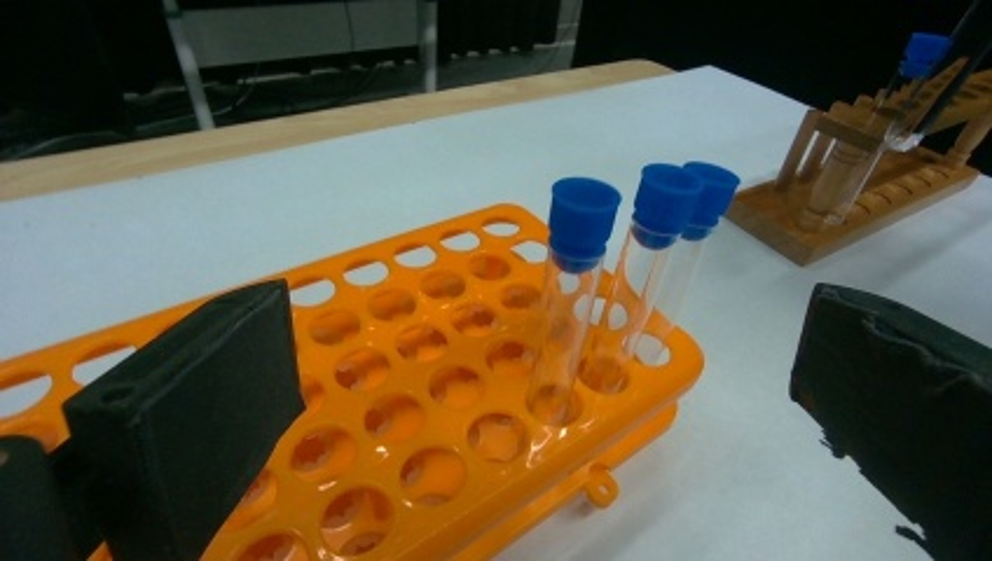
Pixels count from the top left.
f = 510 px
Question: Which way, left or right, should the blue screw cap at (670,188) be pushed, as seen from the camera, to bring it to the middle of the picture?
[A] left
[B] right
Answer: [A]

Question: Where, left or right, would the blue screw cap at (670,188) be in a top-bottom flipped copy of the picture?
[A] right
[B] left
Answer: [A]

